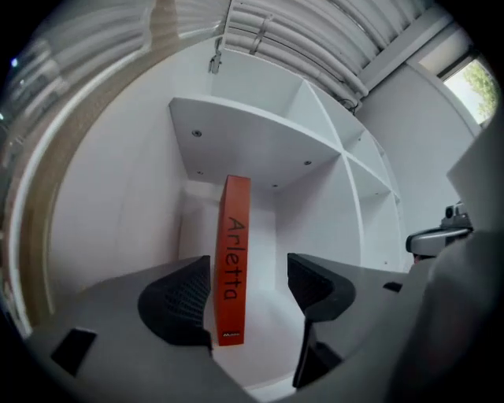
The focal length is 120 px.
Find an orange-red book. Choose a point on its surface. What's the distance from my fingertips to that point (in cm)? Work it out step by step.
Where the fingertips would meet: at (259, 255), depth ≈ 11.0 cm
Orange-red book: at (233, 259), depth ≈ 12.9 cm
Forward = object depth - fingertip depth = 12.9 - 11.0 = 1.9 cm
Right of the fingertips ≈ -2.8 cm
Down from the fingertips ≈ 1.5 cm
Distance = √(forward² + right² + down²) = √(1.9² + (-2.8)² + 1.5²) = 3.7 cm
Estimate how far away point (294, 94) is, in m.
0.293
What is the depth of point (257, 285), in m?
0.283
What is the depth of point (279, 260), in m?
0.305
